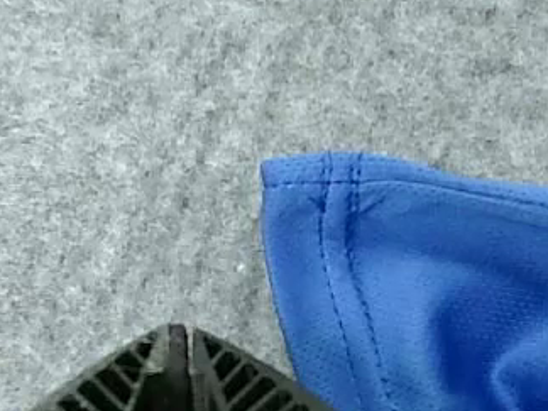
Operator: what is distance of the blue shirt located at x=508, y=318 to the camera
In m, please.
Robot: 0.145
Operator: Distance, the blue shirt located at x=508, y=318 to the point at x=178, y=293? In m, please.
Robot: 0.064
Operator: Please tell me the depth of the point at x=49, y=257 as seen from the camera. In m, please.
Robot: 0.161
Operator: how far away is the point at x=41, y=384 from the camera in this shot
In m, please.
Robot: 0.154
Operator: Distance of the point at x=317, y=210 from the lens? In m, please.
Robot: 0.147
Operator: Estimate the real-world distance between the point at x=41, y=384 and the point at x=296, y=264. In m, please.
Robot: 0.058
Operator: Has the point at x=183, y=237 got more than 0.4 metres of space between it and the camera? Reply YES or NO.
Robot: NO
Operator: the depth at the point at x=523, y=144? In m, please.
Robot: 0.161
